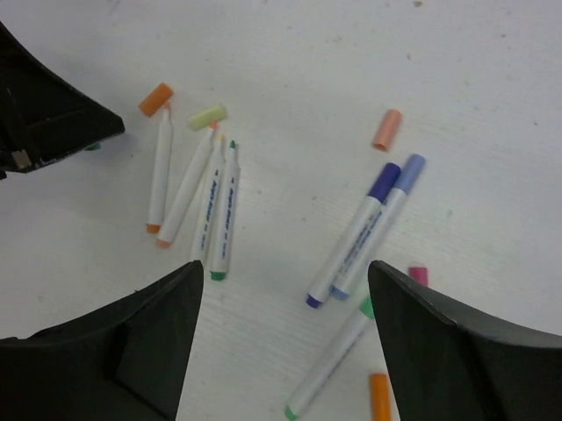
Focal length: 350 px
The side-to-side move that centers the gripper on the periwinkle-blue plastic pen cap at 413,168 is 3.7 in right.
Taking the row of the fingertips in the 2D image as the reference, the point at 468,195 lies above it.
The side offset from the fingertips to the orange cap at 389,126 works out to 3.1 in right.
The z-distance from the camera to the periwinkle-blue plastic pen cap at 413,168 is 10.1 in.
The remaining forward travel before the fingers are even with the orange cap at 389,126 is 5.4 in.
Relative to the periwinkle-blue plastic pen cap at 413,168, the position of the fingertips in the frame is lower.
